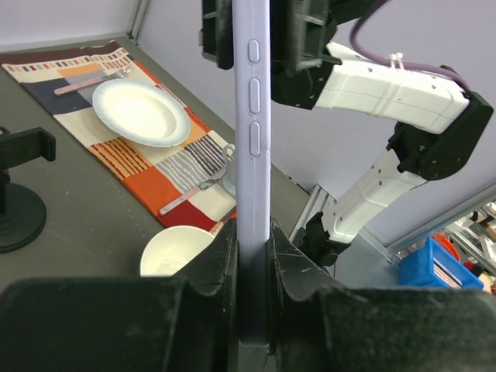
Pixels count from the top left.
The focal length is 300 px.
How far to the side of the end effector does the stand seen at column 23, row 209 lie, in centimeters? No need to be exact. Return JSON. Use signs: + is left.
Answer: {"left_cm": 33}
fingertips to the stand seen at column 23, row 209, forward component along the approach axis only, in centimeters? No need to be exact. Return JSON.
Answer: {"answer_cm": 17}
